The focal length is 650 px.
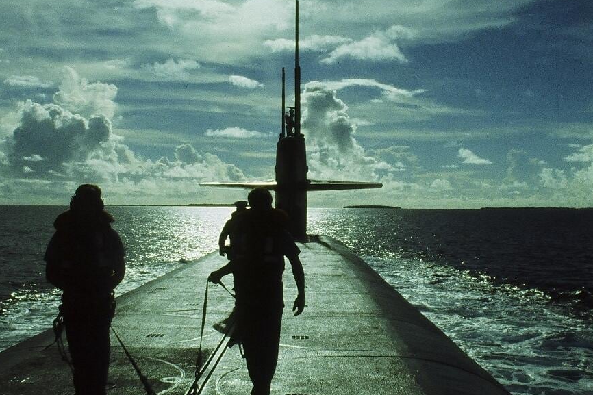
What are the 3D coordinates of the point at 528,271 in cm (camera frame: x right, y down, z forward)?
(1478, 474, 4240)

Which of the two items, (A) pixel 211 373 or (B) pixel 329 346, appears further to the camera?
(B) pixel 329 346

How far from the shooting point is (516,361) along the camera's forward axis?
1571cm

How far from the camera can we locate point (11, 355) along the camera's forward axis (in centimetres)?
941

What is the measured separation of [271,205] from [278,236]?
33cm

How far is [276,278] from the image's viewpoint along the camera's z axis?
21.3 feet

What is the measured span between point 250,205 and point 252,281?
778 mm

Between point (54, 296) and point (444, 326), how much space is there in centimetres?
1603

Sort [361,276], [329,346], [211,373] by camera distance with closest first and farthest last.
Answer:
[211,373]
[329,346]
[361,276]

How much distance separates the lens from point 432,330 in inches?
520

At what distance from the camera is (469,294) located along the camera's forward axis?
28.5m

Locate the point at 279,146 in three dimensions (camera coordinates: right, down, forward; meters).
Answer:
(-0.84, -2.38, 30.64)

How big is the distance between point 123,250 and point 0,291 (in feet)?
84.7

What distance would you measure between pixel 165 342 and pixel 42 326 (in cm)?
1009

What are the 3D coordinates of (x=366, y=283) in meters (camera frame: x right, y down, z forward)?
(2.10, 2.58, 19.68)

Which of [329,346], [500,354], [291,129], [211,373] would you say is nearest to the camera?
[211,373]

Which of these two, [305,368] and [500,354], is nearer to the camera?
[305,368]

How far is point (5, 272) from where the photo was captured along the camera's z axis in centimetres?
3674

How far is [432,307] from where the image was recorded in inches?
948

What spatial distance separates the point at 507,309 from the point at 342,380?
18297 mm

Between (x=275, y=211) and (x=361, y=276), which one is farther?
(x=361, y=276)

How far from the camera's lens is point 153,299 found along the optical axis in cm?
1521

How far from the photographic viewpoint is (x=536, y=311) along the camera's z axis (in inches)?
980
